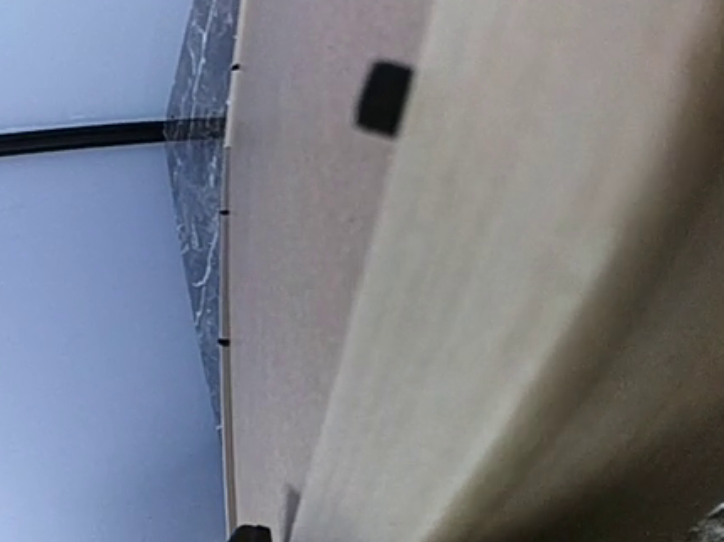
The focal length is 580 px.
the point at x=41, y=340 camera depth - 31in
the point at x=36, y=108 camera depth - 33in
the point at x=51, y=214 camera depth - 34in
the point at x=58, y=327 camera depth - 32in
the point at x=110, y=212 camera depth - 35in
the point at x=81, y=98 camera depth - 34in
